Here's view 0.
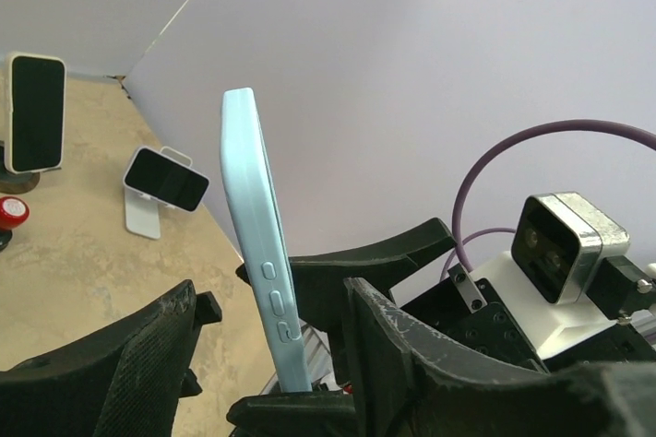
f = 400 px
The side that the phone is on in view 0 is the left.
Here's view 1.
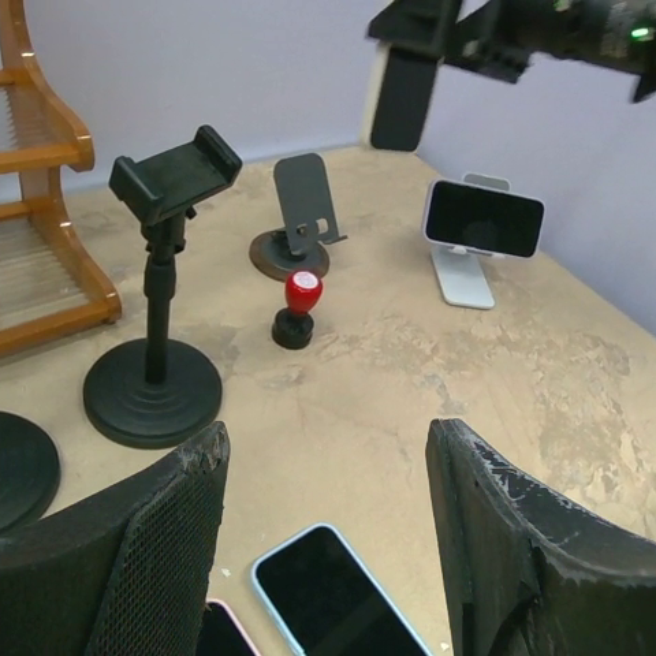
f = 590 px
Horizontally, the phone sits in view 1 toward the right.
